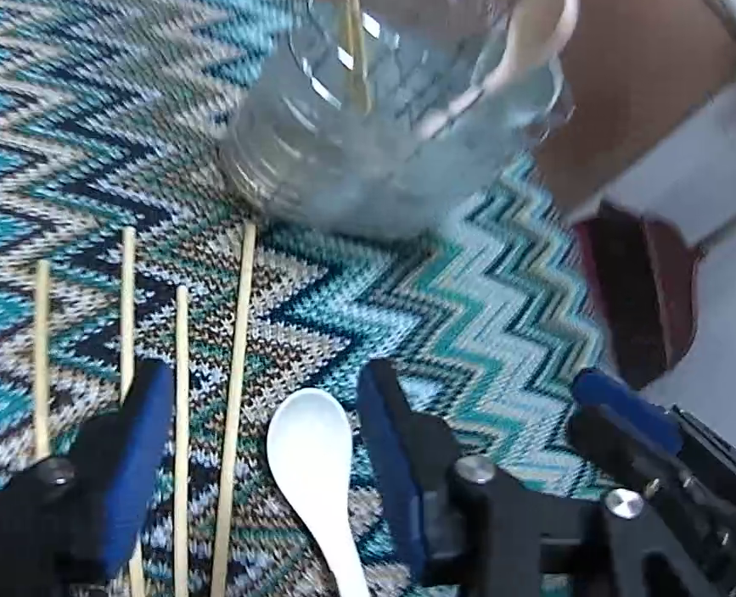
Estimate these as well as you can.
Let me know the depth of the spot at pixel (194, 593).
That's 18.1 cm.

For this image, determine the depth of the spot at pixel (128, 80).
About 25.7 cm from the camera.

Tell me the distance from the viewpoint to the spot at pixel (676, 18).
Roughly 76.8 cm.

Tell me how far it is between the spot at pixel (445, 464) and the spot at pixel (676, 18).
It's about 105.3 cm.

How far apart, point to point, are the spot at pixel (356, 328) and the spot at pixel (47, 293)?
About 15.5 cm apart.

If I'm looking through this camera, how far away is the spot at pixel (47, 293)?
It's 19.0 cm away.

